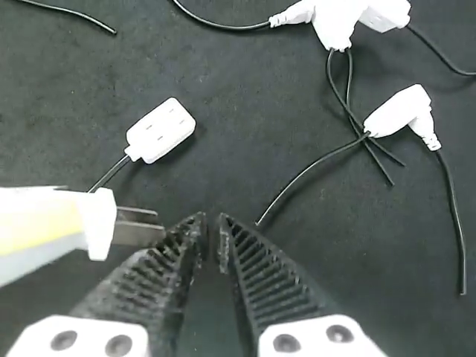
Give me the longest visible dimension of the plug @ (169, 124). -> 0.057 meters
How wide should I open the fingers to get around the plug @ (169, 124)? -> 0.033 meters
How far into the scene is the black cloth, counting from the camera? -> 0.284 meters
